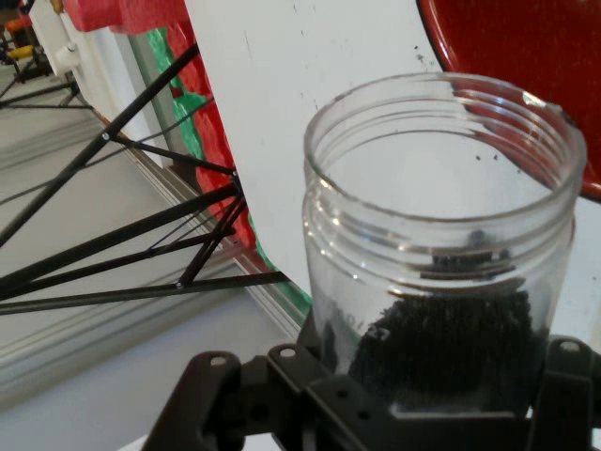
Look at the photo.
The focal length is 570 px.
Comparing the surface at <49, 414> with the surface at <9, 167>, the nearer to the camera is the surface at <49, 414>.
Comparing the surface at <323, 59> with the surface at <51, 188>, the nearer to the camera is the surface at <323, 59>.
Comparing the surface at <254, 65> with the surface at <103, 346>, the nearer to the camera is the surface at <254, 65>.
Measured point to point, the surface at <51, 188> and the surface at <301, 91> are 471 millimeters apart.
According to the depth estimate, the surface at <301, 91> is 465 millimeters from the camera.
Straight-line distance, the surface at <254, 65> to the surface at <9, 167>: 2297 millimeters.
